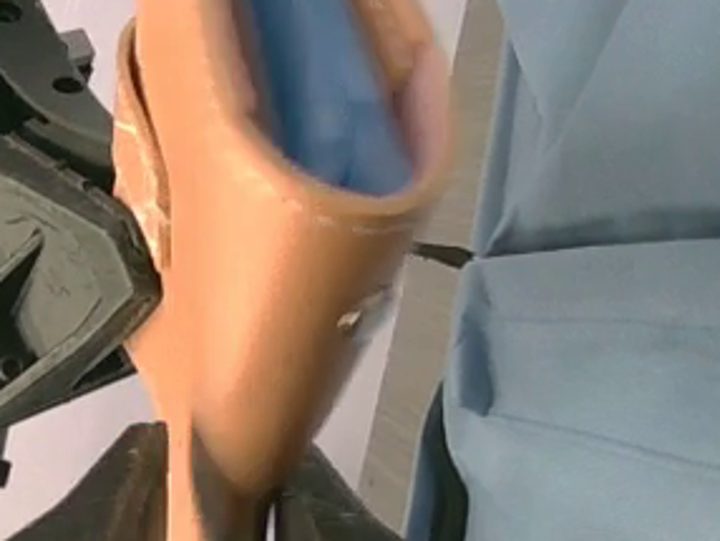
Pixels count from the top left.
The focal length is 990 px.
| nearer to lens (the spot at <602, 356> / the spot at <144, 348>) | the spot at <144, 348> |
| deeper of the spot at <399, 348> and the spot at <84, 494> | the spot at <399, 348> |
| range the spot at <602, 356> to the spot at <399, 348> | 475 millimetres |
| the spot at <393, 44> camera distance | 92 millimetres |
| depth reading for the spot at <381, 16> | 94 millimetres |
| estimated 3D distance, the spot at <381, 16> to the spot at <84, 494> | 60 millimetres |
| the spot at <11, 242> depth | 202 millimetres |
